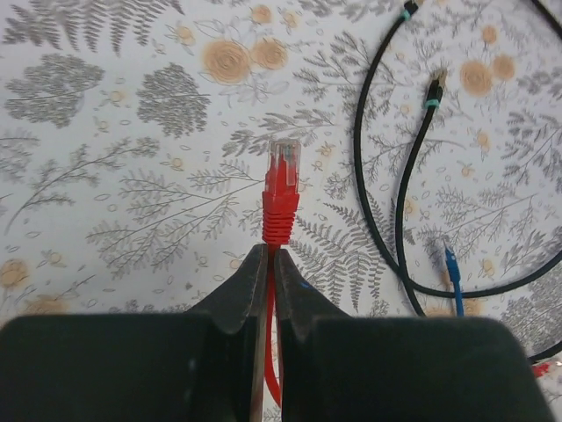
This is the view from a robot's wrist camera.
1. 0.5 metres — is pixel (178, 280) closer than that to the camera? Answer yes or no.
Yes.
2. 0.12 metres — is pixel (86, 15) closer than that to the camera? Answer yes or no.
No.
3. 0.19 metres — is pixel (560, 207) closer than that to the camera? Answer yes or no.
No.
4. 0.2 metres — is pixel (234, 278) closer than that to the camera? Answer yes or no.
Yes.
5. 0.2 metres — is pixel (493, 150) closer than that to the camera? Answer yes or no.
No.
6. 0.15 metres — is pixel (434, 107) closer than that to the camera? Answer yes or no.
No.
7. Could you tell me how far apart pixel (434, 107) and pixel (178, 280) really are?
0.289 metres.
